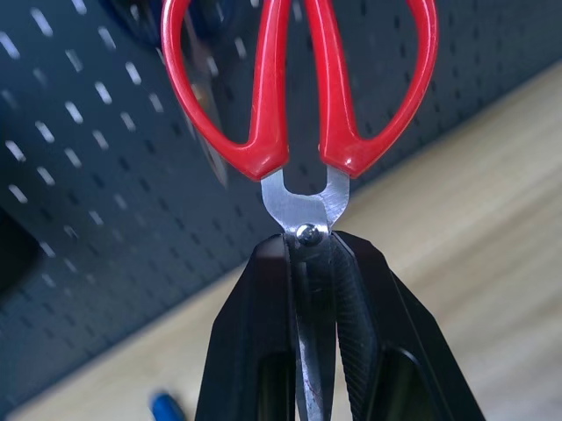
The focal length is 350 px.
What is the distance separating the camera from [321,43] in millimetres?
90

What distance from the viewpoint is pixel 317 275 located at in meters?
0.09

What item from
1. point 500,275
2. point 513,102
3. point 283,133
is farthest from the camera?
point 513,102

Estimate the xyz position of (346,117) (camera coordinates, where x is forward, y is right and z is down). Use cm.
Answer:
(9.1, 1.7, -2.5)

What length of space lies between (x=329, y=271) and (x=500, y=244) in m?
0.25

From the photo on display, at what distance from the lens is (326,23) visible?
3.51 inches

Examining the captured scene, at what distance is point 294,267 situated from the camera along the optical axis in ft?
0.31

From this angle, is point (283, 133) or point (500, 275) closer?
point (283, 133)

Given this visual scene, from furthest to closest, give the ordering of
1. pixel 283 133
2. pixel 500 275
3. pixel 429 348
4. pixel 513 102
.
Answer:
pixel 513 102, pixel 500 275, pixel 283 133, pixel 429 348

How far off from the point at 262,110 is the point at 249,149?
0.01m

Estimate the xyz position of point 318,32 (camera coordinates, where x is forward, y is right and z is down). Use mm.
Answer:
(90, 10, -47)

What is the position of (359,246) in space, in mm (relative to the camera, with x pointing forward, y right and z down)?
(84, 19, 8)

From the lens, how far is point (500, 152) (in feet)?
1.09

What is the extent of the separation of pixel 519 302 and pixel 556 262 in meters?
0.04

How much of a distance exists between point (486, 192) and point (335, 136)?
0.918 feet

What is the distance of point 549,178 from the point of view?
0.971ft

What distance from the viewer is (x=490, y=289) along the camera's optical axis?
0.26 m

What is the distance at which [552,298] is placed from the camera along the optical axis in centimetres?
23.9

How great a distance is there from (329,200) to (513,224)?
262 mm

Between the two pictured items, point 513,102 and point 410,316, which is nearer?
point 410,316

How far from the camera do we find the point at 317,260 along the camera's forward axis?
9.3 centimetres

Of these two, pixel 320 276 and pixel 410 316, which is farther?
pixel 320 276
